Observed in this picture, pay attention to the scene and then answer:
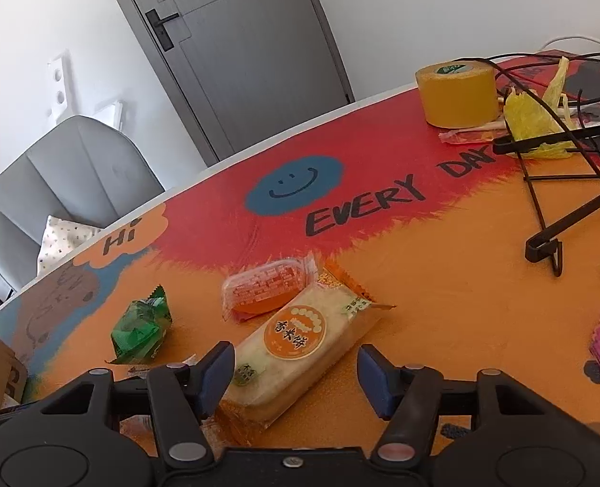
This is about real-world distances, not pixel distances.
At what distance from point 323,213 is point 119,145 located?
2.293 feet

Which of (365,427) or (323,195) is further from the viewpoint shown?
(323,195)

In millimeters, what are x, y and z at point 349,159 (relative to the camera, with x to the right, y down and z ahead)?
(46, -78, 322)

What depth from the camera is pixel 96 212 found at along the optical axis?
0.80 metres

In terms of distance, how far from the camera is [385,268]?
20.9 centimetres

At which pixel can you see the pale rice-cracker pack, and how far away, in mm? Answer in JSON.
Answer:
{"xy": [297, 354], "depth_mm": 157}

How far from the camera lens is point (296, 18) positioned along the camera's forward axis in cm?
151.8

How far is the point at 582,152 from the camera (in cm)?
17.9

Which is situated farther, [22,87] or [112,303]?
[22,87]

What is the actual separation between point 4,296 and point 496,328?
8.563 ft

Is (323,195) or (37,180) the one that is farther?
(37,180)

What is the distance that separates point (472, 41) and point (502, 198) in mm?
733

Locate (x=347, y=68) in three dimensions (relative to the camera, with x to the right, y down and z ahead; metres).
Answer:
(0.245, -0.900, 1.662)

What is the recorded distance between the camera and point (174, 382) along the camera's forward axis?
83 millimetres

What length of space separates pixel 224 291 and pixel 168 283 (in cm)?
9.3

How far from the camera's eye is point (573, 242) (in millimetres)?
167

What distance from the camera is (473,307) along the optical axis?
16.7 centimetres

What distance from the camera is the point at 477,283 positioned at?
177mm
